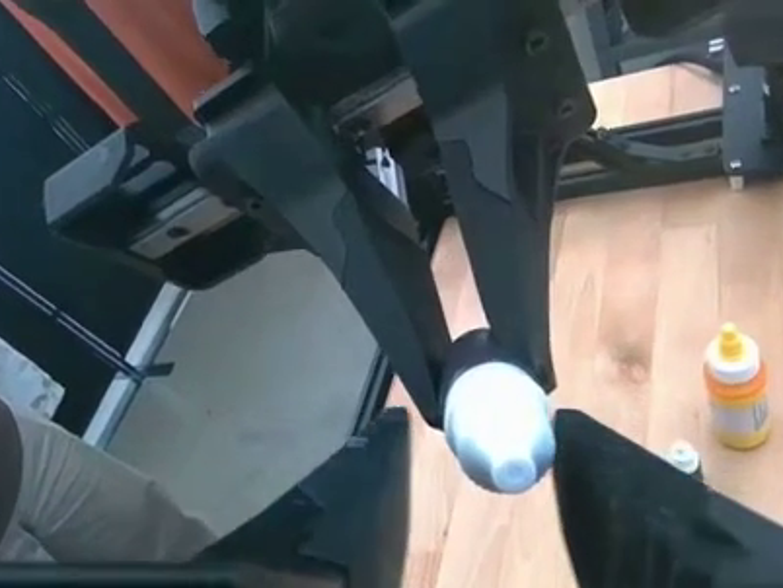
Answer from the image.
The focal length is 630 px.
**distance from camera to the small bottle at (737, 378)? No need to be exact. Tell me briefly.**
36 cm or so.

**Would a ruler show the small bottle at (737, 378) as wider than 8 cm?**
No

